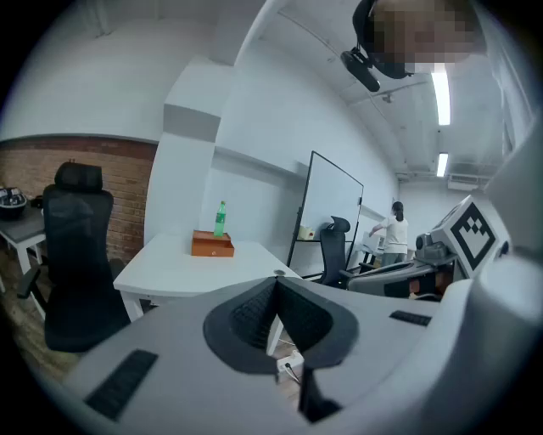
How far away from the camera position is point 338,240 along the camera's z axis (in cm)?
135.8

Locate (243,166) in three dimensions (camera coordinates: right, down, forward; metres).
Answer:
(-0.282, -0.464, 1.145)

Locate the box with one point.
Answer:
(213, 245)

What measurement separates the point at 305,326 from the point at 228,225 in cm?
118.0

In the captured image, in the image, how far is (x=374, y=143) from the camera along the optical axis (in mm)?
2286

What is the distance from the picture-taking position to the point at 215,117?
2.230ft

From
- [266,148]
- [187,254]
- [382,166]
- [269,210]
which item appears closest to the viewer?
[187,254]

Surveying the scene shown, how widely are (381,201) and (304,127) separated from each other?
2.923 m

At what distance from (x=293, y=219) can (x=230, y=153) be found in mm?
986

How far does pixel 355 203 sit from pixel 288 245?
3.828ft

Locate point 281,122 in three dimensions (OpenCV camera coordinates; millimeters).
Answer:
(82, -921, 1111)

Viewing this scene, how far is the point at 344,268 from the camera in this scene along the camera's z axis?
1.380 meters

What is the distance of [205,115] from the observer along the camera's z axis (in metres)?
0.649

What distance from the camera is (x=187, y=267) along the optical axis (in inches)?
19.29

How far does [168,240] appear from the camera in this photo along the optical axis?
0.681m

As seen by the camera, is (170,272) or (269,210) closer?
(170,272)

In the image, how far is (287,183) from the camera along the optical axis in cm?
140.5

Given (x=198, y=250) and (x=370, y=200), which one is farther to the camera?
(x=370, y=200)
